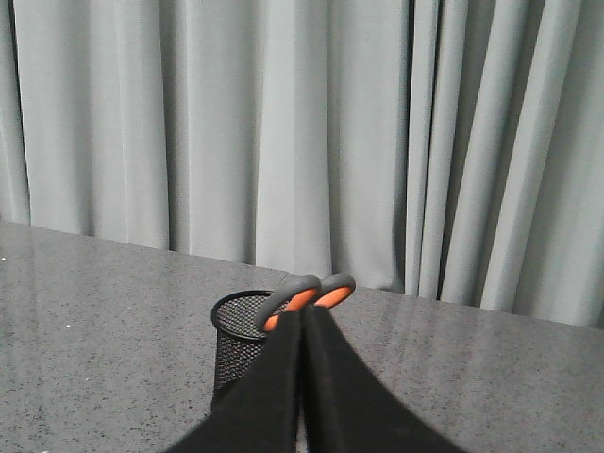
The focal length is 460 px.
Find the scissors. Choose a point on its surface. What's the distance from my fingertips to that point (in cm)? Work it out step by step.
Where the fingertips would meet: pixel (308, 342), depth ~ 11.7 cm
Scissors: pixel (303, 290), depth ~ 33.0 cm
Forward = object depth - fingertip depth = 33.0 - 11.7 = 21.3 cm
Right of the fingertips ~ -0.2 cm
Down from the fingertips ~ 2.1 cm
Straight-line distance = sqrt(forward**2 + right**2 + down**2) = sqrt(21.3**2 + (-0.2)**2 + 2.1**2) = 21.4 cm
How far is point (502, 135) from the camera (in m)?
0.665
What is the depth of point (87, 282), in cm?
65.0
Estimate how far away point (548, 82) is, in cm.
61.6
